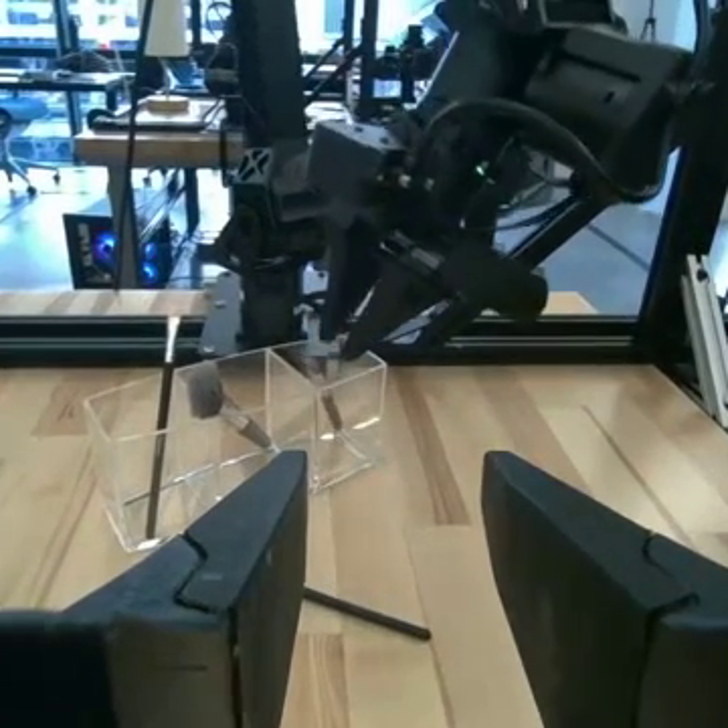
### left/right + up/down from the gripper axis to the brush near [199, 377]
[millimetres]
93 millimetres left and 78 millimetres down.

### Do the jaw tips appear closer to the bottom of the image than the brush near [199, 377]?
Yes.

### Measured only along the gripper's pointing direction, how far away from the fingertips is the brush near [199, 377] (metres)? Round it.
0.26 metres.

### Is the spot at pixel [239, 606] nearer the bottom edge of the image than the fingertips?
Yes.

